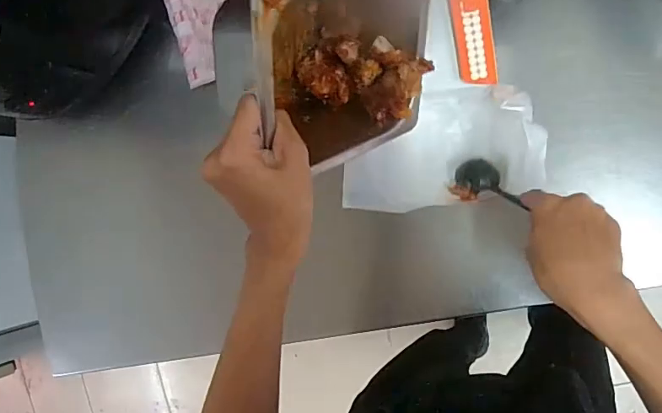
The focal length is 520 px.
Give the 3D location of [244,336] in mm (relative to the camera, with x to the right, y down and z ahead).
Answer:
(-64, 90, 365)

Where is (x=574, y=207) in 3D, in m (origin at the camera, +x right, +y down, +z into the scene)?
(0.173, -0.004, 0.346)

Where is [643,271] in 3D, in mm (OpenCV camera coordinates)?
(337, 61, 491)

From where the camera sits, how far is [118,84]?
0.655 m

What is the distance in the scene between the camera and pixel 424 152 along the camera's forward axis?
20.97 inches

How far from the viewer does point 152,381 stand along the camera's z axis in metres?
1.564

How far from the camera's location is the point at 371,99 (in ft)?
1.474

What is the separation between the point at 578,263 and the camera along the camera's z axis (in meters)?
0.323

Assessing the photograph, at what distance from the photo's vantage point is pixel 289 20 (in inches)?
17.82

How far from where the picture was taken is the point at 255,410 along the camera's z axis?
1.214 ft

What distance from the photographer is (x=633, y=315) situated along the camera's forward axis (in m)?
0.301

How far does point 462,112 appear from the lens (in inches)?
21.13
